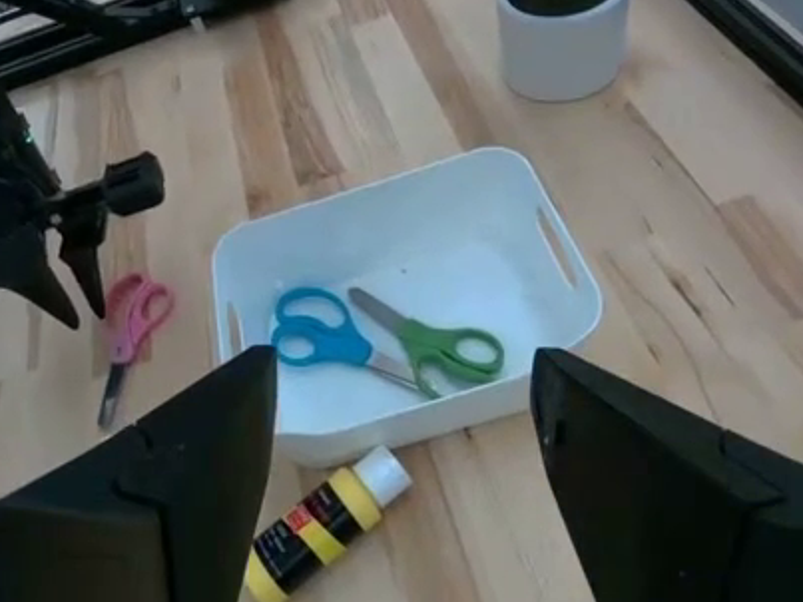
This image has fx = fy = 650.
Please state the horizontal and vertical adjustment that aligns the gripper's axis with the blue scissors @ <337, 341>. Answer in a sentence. The in-plane displacement from the gripper axis to the blue scissors @ <337, 341> amounts to 0.016 metres left and 0.138 metres down.
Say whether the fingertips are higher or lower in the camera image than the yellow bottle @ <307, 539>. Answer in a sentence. In the camera image, the fingertips appear higher than the yellow bottle @ <307, 539>.
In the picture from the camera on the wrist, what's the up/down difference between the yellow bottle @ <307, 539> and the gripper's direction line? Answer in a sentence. Nudge it 0.192 metres down.
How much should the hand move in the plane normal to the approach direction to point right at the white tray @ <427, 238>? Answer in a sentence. Aligning the claw with the white tray @ <427, 238> in the end effector's frame takes 0.044 metres right and 0.081 metres down.
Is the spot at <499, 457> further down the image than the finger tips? Yes.
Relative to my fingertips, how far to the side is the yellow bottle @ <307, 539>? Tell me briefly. Roughly 0.030 metres left for the yellow bottle @ <307, 539>.
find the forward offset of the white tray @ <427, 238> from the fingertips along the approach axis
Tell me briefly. Approximately 0.318 metres.
